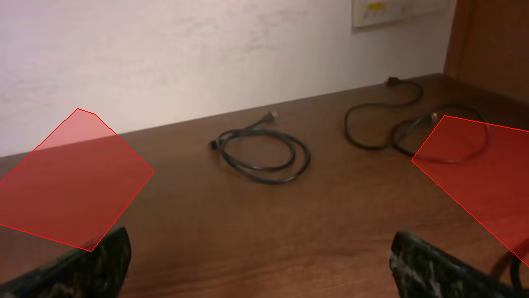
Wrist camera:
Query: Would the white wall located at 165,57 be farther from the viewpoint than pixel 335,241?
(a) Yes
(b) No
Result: (a) Yes
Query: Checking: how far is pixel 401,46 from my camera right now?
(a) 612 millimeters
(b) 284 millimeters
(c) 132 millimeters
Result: (a) 612 millimeters
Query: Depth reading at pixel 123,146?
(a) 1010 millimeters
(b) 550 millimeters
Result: (b) 550 millimeters
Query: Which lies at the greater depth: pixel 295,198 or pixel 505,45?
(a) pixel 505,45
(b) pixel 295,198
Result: (a) pixel 505,45
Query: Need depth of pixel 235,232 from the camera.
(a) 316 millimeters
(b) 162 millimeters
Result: (a) 316 millimeters
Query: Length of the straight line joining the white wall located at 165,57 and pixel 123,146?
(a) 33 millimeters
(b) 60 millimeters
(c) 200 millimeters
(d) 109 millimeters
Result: (c) 200 millimeters
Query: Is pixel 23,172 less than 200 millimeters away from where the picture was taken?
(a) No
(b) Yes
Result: (a) No
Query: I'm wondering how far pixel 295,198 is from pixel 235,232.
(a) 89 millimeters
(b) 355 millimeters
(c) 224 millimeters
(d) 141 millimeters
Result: (a) 89 millimeters
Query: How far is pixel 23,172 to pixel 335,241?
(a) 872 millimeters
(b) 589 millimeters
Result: (b) 589 millimeters
